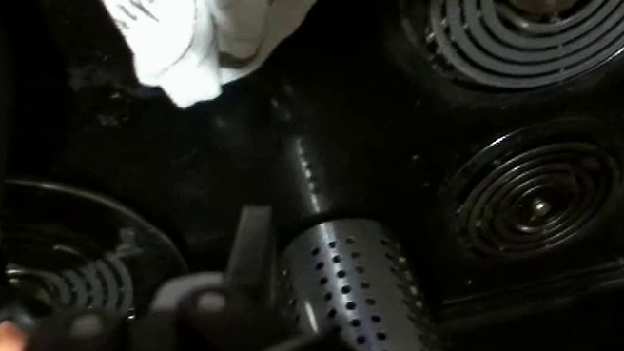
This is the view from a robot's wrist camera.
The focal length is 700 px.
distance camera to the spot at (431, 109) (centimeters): 52.1
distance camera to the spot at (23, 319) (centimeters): 35.8
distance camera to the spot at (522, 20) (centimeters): 47.2
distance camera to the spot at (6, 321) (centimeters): 35.8
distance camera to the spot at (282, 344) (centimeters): 9.9
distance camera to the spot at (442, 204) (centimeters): 60.4
